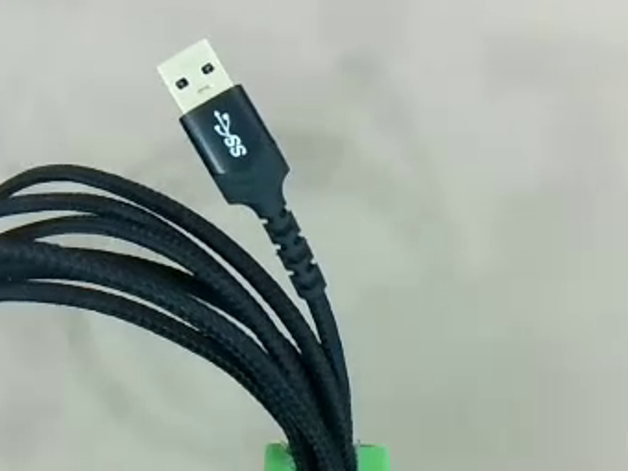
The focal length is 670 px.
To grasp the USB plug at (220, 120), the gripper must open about 0.014 meters.
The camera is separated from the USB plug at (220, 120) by 0.124 meters.
